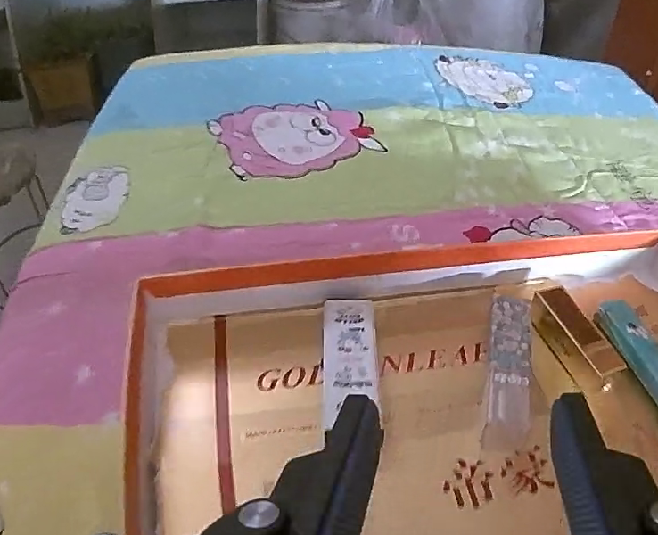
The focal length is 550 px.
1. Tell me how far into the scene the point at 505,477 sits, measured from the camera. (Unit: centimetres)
The point at 505,477 has a depth from the camera of 20.8 cm.
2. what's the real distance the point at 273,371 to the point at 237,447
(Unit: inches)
Measured point to point, the point at 273,371 and the point at 237,447 are 1.7 in apart.
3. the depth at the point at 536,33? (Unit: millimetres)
From the lens, the point at 536,33 is about 1260 mm away.
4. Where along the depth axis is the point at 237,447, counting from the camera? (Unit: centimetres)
Looking through the camera, the point at 237,447 is about 22.3 cm away.
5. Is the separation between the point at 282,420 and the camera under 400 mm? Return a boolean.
True
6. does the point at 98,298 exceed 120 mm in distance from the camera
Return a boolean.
True
